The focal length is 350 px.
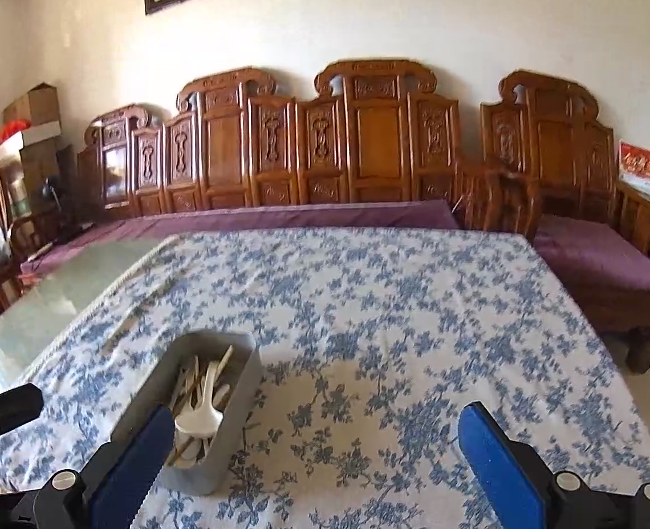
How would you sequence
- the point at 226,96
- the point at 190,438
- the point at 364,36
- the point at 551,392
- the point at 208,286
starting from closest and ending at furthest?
the point at 190,438, the point at 551,392, the point at 208,286, the point at 364,36, the point at 226,96

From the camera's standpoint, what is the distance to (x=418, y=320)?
20.77 inches

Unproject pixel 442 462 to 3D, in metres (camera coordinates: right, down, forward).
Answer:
(0.121, 0.196, 0.301)

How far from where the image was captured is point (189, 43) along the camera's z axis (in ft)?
4.69

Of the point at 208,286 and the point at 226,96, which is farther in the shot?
the point at 226,96

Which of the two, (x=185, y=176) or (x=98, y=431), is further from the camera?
(x=185, y=176)

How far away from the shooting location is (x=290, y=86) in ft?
4.81

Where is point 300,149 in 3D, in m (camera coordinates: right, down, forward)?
(-0.106, -0.510, 1.492)

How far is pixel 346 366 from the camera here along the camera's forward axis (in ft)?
1.46

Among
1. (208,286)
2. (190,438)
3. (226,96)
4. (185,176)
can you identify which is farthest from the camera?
(185,176)

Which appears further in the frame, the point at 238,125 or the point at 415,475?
the point at 238,125

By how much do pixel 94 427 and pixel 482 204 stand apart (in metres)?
1.10

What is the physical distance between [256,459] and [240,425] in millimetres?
44

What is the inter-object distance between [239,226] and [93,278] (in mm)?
645

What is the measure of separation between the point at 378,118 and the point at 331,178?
1.097 ft

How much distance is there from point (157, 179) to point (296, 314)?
146.8cm

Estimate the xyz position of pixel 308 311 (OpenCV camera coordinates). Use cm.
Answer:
(-2.6, 7.6, 57.0)

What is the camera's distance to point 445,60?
129.7 cm

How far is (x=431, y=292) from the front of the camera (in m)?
0.60

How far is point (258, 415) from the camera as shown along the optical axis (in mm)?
378

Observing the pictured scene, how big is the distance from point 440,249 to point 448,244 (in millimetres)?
39

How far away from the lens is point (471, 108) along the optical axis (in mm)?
1358

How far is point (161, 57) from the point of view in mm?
1472
